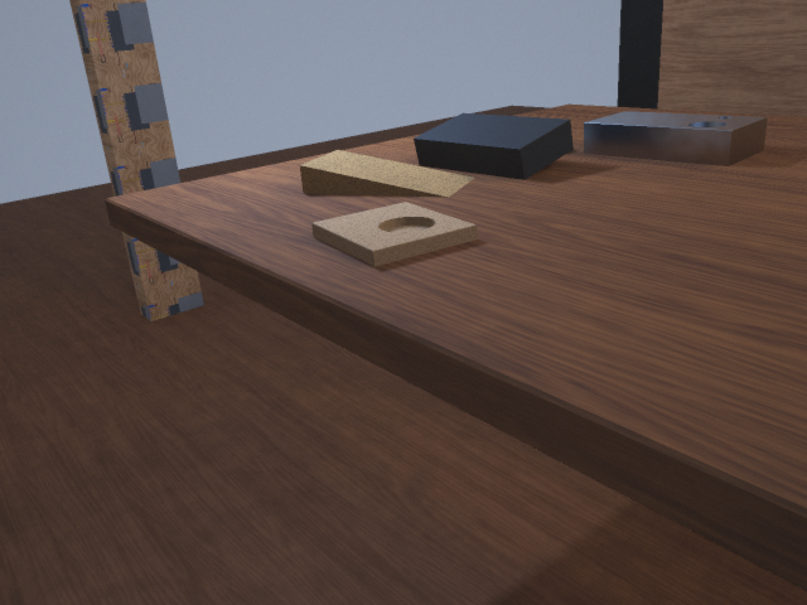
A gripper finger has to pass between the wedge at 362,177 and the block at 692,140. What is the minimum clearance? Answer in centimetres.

14 cm

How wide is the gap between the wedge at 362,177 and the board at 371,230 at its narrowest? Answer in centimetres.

6 cm

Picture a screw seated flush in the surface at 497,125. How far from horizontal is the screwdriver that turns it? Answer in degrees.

79 degrees

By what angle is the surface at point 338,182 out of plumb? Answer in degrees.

0 degrees

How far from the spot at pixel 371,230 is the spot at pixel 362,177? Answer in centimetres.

16 cm

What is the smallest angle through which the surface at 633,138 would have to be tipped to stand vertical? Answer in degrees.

0 degrees

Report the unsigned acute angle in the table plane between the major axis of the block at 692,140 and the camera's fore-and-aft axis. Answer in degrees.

43 degrees

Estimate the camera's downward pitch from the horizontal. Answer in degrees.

22 degrees

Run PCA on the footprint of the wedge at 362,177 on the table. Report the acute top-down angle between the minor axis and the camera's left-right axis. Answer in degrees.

65 degrees

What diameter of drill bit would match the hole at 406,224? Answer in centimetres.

4 cm

